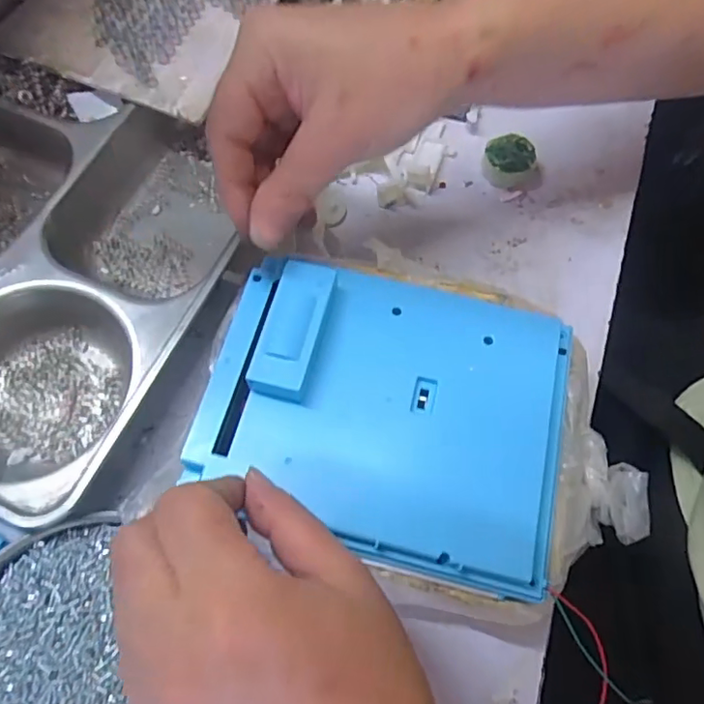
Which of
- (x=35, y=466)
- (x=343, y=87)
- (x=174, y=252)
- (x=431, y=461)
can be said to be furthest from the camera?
(x=174, y=252)

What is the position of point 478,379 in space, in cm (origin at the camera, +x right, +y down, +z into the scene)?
(5.7, 1.2, 25.2)

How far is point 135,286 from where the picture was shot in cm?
32.8

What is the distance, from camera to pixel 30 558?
255 millimetres

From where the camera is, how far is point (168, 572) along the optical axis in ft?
0.548

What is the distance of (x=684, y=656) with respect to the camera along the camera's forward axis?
0.319m

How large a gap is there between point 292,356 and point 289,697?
126 millimetres

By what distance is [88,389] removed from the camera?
30.1 centimetres

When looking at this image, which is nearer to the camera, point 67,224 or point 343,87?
point 343,87

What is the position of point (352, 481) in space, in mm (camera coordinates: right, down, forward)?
(0, 54, 234)

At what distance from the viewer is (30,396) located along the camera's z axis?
29.8cm

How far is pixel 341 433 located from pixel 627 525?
0.444 ft

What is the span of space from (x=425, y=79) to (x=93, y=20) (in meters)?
0.252

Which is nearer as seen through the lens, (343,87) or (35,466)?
(343,87)

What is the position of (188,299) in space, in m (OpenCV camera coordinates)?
(-0.084, -0.027, 0.288)

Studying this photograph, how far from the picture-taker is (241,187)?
0.772 feet

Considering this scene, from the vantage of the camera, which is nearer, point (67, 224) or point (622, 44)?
point (622, 44)

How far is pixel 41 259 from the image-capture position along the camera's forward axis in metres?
0.298

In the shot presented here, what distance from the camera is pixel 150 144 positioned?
0.366m

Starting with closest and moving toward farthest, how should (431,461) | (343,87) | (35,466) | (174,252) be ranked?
(343,87)
(431,461)
(35,466)
(174,252)

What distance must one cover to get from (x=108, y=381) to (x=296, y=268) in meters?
0.127

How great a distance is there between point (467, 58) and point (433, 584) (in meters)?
0.217

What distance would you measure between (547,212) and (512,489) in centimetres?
20.3
